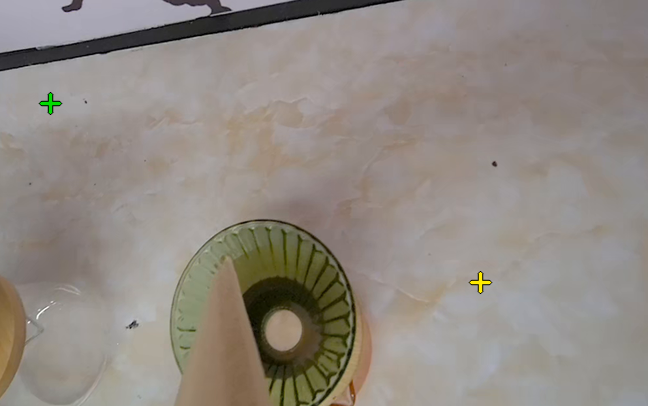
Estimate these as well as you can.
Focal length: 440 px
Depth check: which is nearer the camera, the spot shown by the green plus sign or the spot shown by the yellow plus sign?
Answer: The spot shown by the yellow plus sign
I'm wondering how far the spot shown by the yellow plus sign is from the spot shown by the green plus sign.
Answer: 0.474 m
